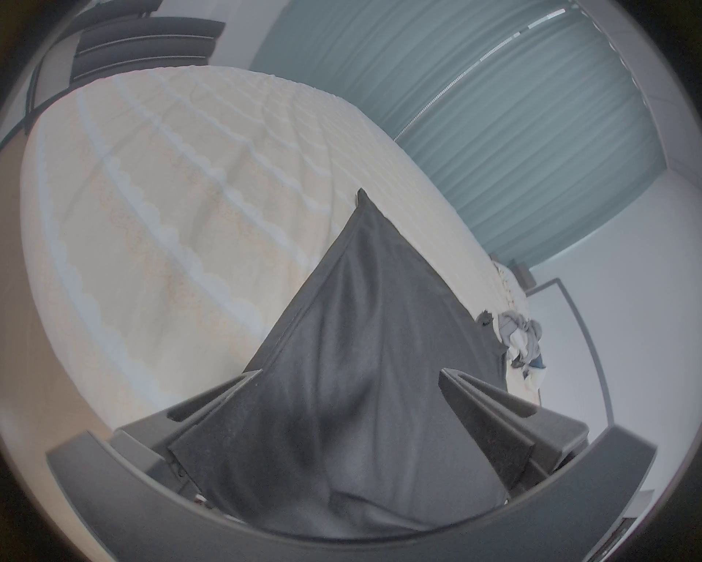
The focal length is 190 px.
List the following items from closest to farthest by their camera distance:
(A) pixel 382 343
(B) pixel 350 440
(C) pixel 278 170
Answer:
1. (B) pixel 350 440
2. (A) pixel 382 343
3. (C) pixel 278 170

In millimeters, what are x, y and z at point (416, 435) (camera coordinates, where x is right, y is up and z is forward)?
(69, -160, 158)

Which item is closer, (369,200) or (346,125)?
(369,200)

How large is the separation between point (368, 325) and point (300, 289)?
76mm

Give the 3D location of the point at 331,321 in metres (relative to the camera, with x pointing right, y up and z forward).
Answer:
(-0.016, -0.034, 0.161)

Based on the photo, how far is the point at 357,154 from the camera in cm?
42.5

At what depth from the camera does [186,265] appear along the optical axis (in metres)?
0.108

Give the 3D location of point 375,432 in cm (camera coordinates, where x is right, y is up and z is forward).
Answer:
(2.2, -12.8, 13.4)

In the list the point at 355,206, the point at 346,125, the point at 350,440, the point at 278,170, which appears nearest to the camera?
the point at 350,440

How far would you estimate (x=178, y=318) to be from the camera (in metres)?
0.093

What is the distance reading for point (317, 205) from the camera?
0.228 m

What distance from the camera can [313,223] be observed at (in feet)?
0.686

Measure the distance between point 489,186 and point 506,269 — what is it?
67.6 centimetres

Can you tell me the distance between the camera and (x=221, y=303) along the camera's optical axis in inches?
4.59

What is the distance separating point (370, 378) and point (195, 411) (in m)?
0.137

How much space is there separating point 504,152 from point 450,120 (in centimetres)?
47.3

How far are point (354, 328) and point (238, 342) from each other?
99mm

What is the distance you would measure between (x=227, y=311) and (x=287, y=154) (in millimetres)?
239

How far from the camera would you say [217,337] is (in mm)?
106

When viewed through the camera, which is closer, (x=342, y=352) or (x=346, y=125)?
(x=342, y=352)

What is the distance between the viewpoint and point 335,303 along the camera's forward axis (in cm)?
17.2

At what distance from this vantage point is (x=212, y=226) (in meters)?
0.133

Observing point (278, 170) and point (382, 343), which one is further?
point (278, 170)
